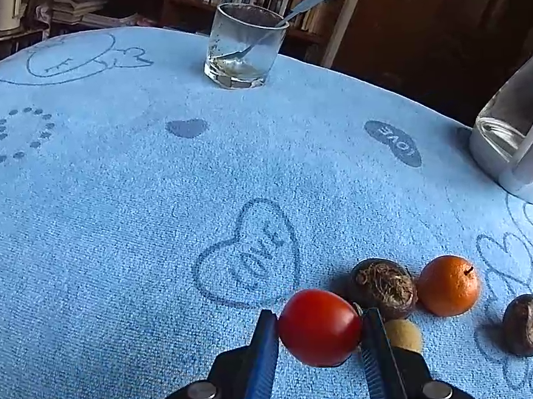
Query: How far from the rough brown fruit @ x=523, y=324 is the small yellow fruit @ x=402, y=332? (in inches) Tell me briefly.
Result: Somewhere around 4.0 inches.
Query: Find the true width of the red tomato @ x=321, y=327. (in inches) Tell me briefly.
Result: I'd put it at 1.1 inches.
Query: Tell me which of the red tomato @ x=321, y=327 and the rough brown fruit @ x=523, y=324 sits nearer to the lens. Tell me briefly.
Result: The red tomato is the nearer one.
